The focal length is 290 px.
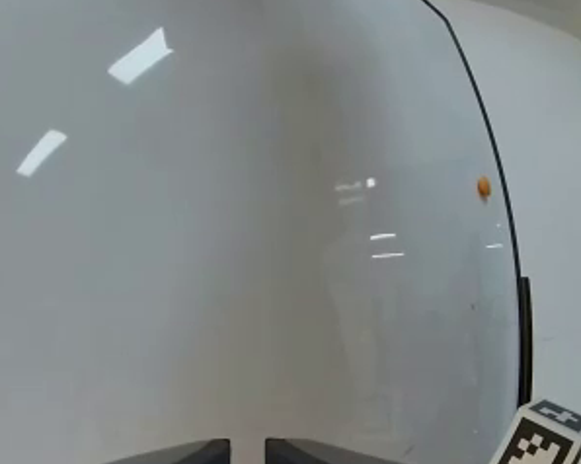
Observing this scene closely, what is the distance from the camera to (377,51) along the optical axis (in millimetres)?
338

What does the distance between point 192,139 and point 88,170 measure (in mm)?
63

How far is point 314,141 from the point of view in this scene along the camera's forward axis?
0.23m

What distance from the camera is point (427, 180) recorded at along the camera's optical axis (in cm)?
31.5

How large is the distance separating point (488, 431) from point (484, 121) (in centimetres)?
52.6

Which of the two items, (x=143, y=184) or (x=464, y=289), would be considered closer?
(x=143, y=184)

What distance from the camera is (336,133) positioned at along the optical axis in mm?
247

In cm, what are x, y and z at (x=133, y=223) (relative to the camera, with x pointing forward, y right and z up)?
(14.2, -8.1, 0.7)

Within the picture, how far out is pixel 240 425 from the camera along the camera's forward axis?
0.14 meters

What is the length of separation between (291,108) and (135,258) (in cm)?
16.1

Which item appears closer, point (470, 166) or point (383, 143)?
point (383, 143)

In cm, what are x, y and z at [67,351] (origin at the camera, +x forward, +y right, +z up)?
(10.7, -10.5, -5.3)

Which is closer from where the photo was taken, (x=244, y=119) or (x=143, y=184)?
(x=143, y=184)

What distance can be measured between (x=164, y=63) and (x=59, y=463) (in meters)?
0.24

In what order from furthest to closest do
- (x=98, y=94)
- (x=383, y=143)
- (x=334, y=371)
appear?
(x=383, y=143) > (x=334, y=371) > (x=98, y=94)

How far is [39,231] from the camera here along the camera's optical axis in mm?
116

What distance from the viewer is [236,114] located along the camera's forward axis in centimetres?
19.8

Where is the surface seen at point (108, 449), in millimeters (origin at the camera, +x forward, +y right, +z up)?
(102, -89, -104)

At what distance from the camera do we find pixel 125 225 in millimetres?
140

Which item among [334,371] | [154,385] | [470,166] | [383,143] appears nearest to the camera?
[154,385]

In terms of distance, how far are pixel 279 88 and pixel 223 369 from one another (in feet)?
0.68

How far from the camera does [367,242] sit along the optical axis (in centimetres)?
23.3

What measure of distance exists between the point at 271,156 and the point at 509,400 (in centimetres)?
49.5
